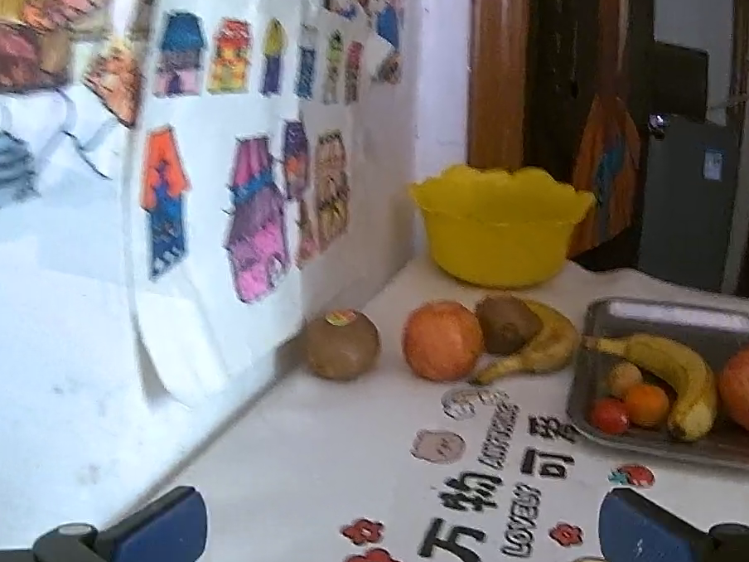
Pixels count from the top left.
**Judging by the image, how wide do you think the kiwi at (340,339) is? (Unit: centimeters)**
5.8 cm.

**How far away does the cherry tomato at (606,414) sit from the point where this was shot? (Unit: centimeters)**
40.5 cm.

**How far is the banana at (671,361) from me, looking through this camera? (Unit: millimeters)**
468 mm.

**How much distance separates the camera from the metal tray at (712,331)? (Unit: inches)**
22.9 in.

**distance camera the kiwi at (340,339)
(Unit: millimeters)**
460 mm.

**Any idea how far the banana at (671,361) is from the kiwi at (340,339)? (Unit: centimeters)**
26.6 cm.

